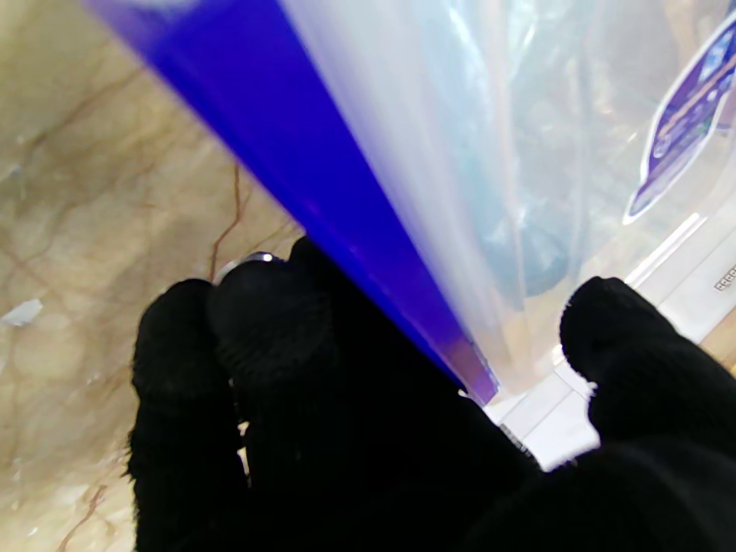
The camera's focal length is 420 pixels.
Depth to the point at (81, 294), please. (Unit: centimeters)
11.5 cm.

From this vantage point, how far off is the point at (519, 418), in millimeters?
413 mm.

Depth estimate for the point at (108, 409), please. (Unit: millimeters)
149 mm.

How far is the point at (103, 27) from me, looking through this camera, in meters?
0.081 m.

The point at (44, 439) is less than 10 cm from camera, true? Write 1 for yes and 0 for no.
0

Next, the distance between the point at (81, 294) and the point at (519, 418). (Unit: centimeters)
40.0 cm.

